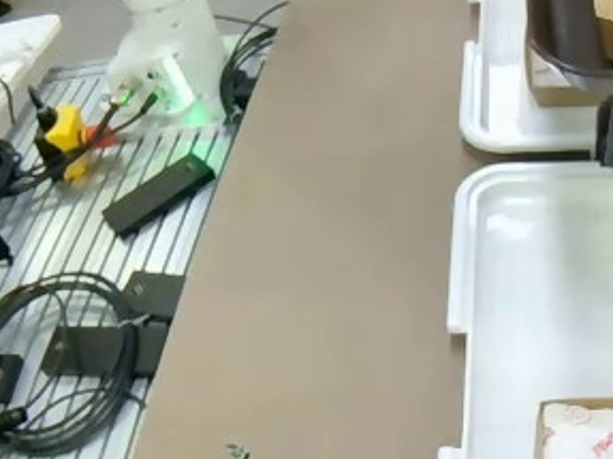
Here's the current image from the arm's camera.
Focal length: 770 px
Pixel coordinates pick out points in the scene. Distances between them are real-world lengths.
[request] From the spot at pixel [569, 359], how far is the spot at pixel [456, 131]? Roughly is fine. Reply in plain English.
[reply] Straight-line distance, the spot at pixel [569, 359] to the spot at pixel [456, 131]: 293mm.
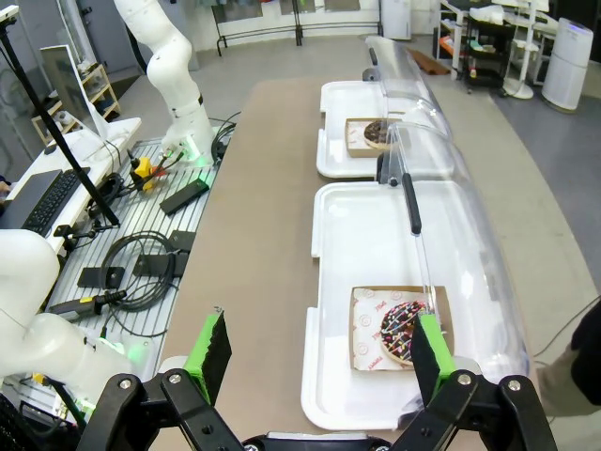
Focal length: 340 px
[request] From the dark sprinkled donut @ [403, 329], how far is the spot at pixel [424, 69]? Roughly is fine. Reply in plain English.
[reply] Straight-line distance, the dark sprinkled donut @ [403, 329] to the spot at pixel [424, 69]: 3293mm.
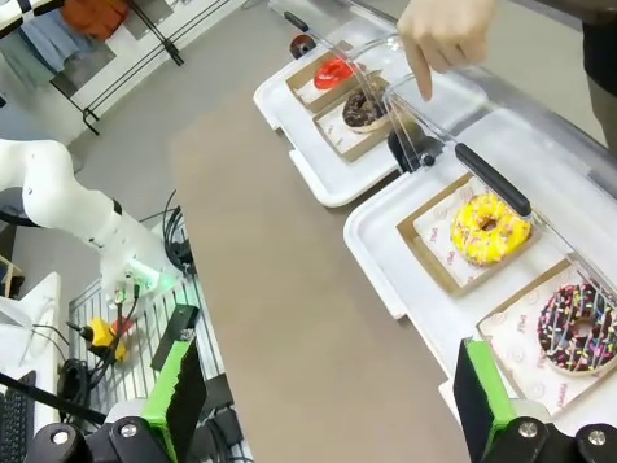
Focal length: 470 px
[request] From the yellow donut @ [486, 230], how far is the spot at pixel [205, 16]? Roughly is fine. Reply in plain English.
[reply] Straight-line distance, the yellow donut @ [486, 230] to the spot at pixel [205, 16]: 4230mm.
